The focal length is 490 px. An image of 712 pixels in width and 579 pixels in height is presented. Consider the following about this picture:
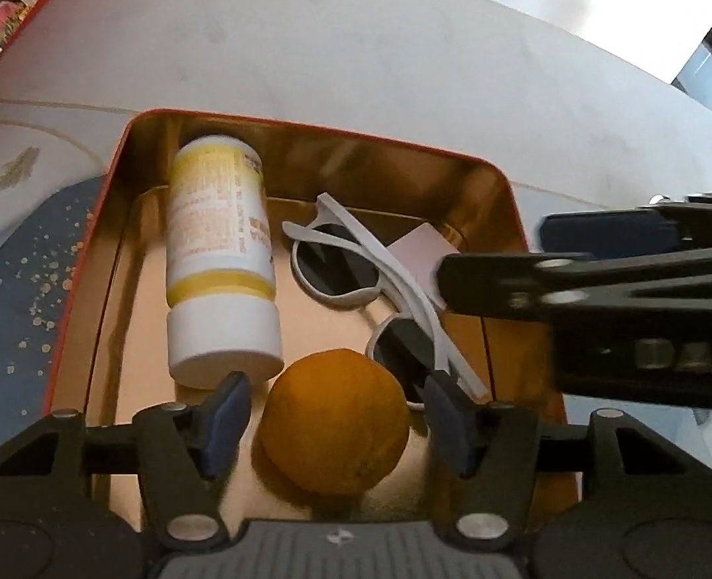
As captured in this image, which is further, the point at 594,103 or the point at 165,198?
the point at 594,103

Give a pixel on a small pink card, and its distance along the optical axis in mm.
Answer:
(420,247), 250 mm

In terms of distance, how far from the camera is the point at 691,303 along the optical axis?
0.248 ft

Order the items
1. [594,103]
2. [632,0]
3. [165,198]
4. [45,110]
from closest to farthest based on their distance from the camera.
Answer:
[165,198] < [45,110] < [594,103] < [632,0]

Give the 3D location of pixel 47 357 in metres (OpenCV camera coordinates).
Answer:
(-0.139, 0.033, 0.191)

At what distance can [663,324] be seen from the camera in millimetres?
79

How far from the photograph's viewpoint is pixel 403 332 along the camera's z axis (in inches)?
8.75

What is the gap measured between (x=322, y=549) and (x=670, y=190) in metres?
0.485

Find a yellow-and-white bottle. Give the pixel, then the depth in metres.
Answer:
(217,254), 0.182 metres

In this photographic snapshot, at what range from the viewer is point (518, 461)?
0.080 meters

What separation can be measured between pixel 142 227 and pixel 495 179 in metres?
0.178

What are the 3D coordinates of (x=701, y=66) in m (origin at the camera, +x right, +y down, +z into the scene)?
(2.106, -1.304, 2.209)

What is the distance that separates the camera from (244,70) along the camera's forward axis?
0.319m

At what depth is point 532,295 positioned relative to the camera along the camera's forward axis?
0.120 m

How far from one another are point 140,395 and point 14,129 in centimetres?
19.6

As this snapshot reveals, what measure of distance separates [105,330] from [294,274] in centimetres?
9.4

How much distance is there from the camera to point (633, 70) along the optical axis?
20.75 inches

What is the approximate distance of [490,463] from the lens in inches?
3.14

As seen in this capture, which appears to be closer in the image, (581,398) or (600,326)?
(600,326)

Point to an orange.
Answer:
(333,428)
